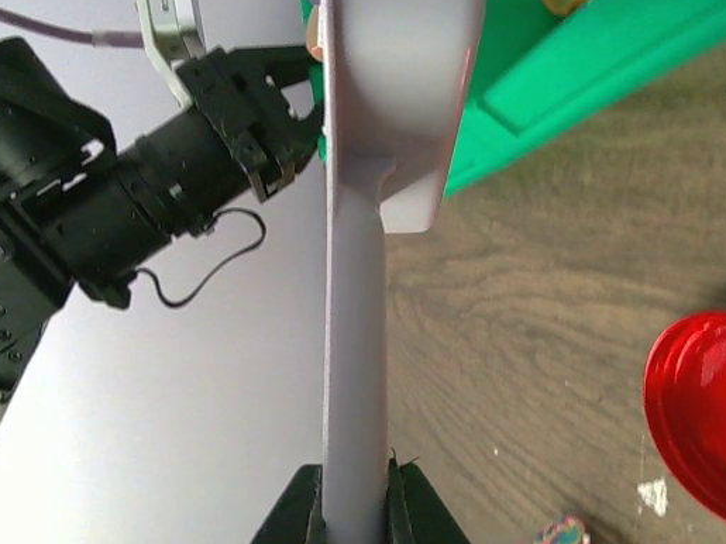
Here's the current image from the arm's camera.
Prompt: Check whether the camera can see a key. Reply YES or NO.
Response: NO

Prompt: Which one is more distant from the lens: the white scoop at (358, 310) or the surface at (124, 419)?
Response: The surface at (124, 419)

